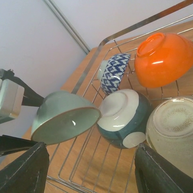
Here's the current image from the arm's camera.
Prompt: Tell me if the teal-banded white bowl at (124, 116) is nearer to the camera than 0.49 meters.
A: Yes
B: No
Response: A

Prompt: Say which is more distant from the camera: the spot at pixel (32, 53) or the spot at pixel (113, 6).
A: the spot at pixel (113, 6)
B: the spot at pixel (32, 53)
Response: B

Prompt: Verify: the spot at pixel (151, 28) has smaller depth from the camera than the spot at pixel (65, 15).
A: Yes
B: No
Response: A

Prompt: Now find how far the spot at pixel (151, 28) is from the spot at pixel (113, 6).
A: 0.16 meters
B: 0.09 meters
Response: A

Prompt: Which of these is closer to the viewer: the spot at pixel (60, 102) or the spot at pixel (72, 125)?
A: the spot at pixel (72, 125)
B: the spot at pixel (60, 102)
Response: B

